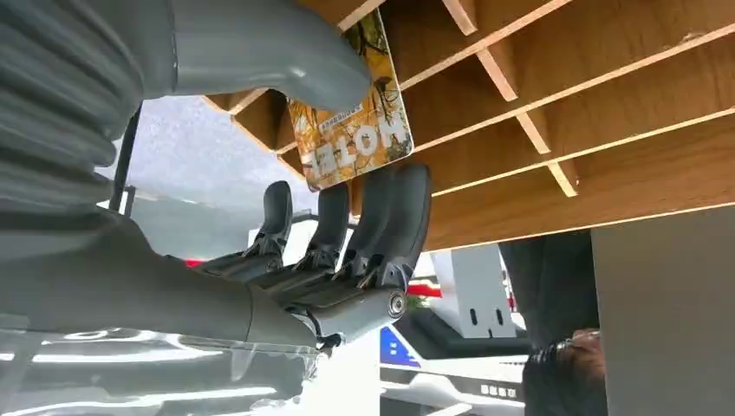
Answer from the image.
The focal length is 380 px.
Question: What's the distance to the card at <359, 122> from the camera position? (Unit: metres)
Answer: 0.127 metres

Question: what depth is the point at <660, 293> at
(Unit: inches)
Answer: 6.0 inches

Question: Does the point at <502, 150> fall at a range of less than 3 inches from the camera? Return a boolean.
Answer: false

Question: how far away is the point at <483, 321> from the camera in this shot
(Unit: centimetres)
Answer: 105.0 centimetres

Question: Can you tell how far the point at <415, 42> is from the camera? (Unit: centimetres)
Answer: 11.4 centimetres

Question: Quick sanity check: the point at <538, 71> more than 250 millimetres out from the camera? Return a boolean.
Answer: false

